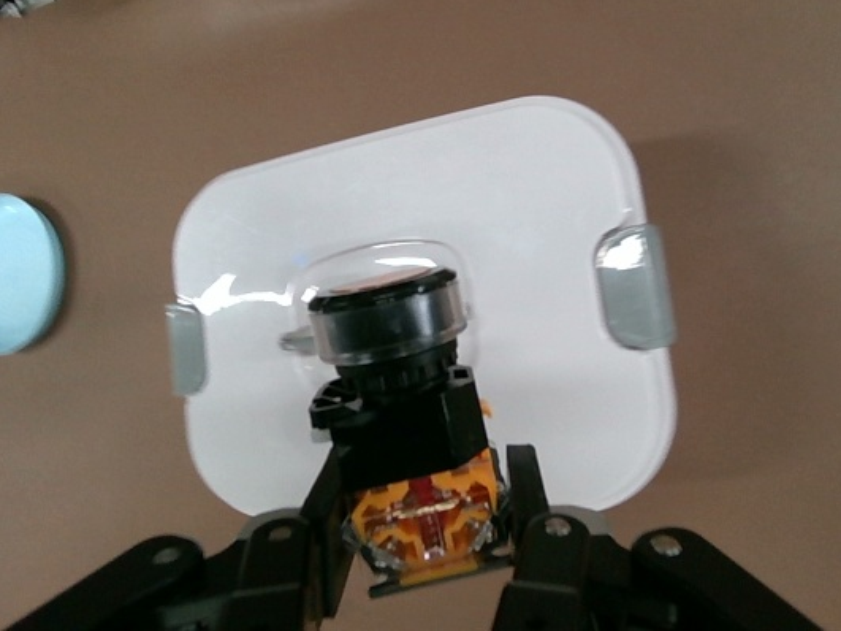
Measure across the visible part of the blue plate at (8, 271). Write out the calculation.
Actual span: about 17.9 cm
Opposite edges: (14, 195), (14, 352)
Span in pixels = 352 - 195 = 157 px
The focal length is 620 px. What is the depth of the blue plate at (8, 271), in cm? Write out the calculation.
Distance = focal length * actual span / span in pixels = 620 * 17.9 / 157 = 70.7 cm
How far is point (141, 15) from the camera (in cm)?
66.4
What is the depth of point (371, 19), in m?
0.565
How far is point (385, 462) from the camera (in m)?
0.129
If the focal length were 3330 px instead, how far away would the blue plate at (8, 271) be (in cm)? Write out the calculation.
Distance = focal length * actual span / span in pixels = 3330 * 17.9 / 157 = 379.7 cm
